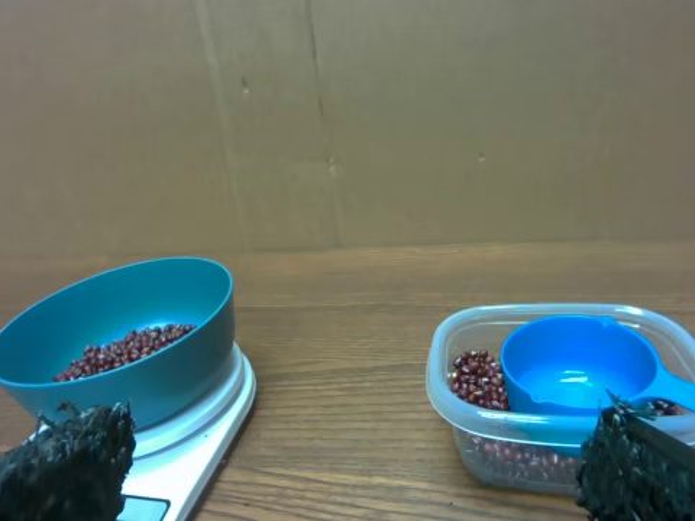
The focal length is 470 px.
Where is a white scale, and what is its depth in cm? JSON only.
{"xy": [181, 449], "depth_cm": 31.6}
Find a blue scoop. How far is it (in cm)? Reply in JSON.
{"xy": [576, 356], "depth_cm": 31.8}
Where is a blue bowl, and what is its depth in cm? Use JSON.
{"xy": [158, 291], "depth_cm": 41.9}
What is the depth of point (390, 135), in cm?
58.7
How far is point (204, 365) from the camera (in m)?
0.32
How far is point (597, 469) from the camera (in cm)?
9.4
